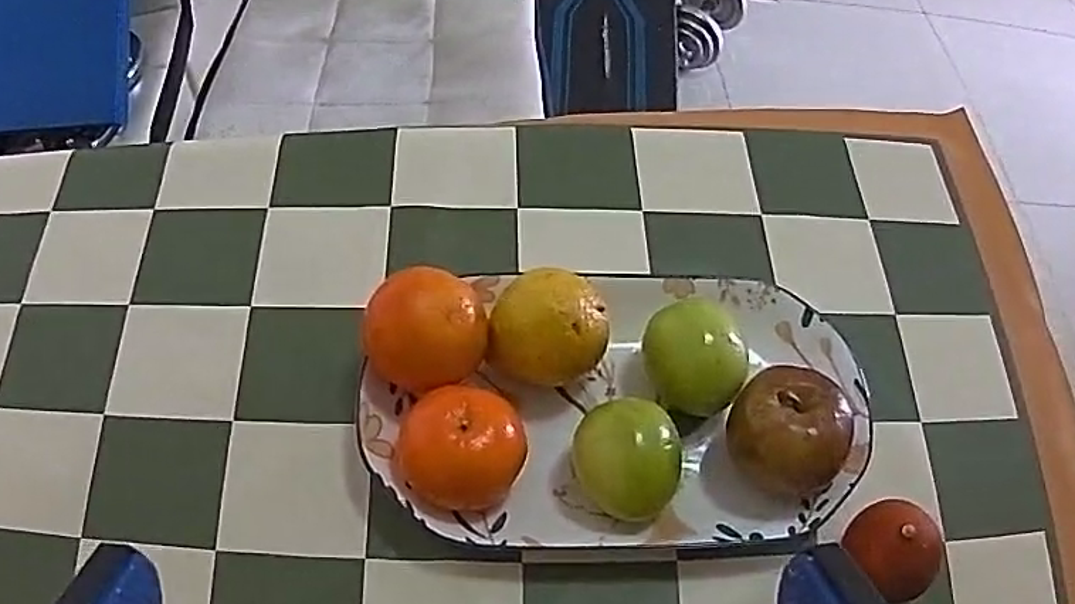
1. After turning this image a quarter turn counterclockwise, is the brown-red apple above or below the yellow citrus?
above
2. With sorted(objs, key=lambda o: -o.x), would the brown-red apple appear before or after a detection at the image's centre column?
before
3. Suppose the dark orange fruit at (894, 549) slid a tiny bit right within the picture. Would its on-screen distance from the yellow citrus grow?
yes
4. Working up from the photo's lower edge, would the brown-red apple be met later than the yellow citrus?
no
